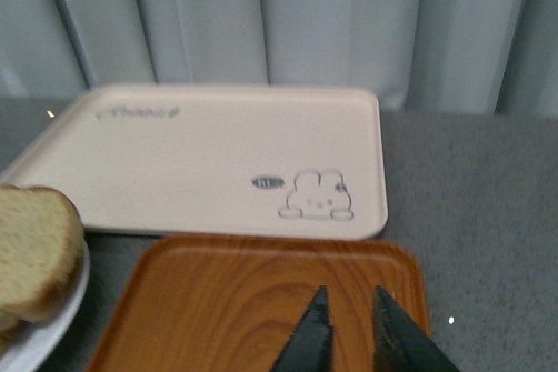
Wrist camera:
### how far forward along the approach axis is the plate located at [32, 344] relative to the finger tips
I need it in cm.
11.9 cm

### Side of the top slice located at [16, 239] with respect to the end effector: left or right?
Left

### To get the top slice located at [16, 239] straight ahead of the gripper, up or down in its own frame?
Down

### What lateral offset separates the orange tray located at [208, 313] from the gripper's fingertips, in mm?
Left by 79 mm

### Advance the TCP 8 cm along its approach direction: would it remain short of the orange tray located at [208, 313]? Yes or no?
Yes

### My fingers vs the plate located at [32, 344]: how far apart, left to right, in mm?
Left by 182 mm

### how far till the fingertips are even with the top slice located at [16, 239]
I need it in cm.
16.3 cm

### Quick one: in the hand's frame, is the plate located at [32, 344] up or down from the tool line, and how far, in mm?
Down by 152 mm

